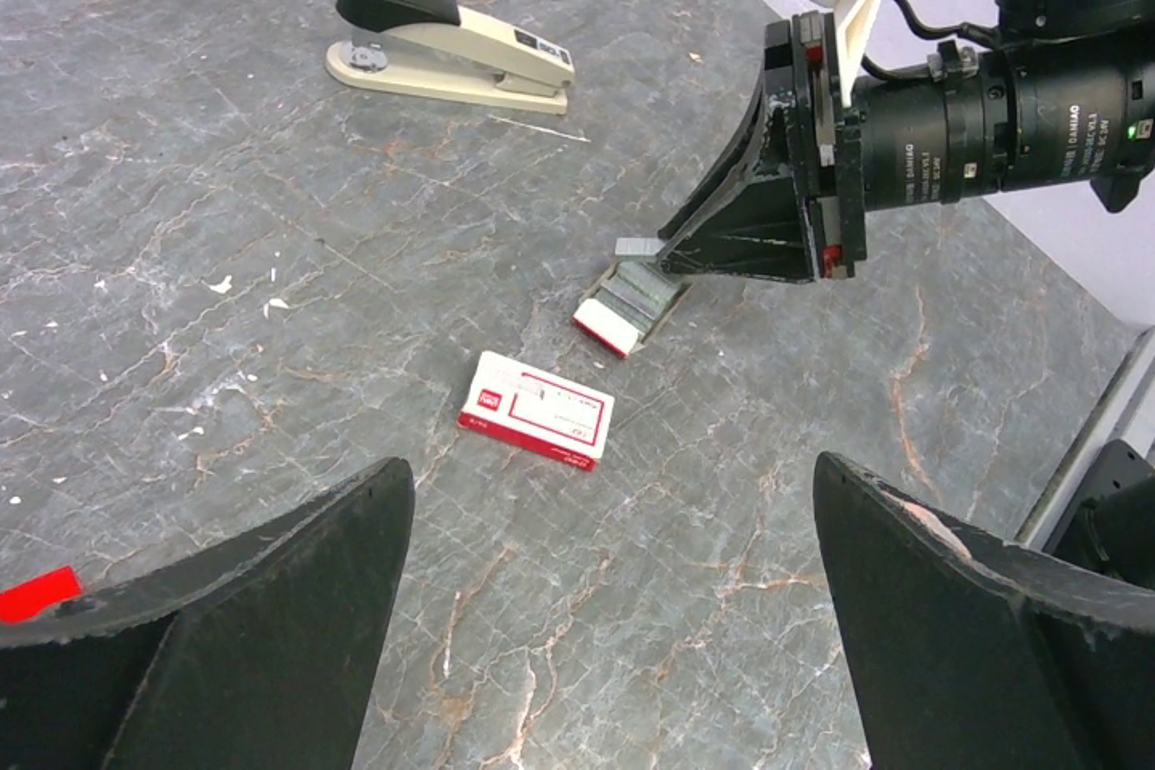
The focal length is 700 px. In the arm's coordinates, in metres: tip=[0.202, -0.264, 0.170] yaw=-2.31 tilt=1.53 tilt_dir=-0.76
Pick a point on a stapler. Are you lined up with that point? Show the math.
Stapler: pixel (516, 74)
Spot straight below the gripper: (476, 667)
Offset right in the picture ~ -0.022 m, after correcting for the viewing angle (in raw pixels, the point is right of the landing spot)
Offset up in the picture ~ 0.357 m
Picture right, in the arm's axes = (cos(yaw), sin(yaw)) = (cos(-2.31), sin(-2.31)) = (-0.674, -0.739)
Picture up, in the arm's axes = (-sin(yaw), cos(yaw)) = (0.739, -0.674)
Move = offset right * picture right + offset up * picture up = -0.022 * (-0.674, -0.739) + 0.357 * (0.739, -0.674) = (0.279, -0.224) m
Goal = tip + move = (0.202, -0.264) + (0.279, -0.224) = (0.481, -0.488) m
Distance to move = sqrt(0.279**2 + (-0.224)**2) = 0.358 m
Lined up (within 0.02 m)? 0.358 >= 0.02, so no
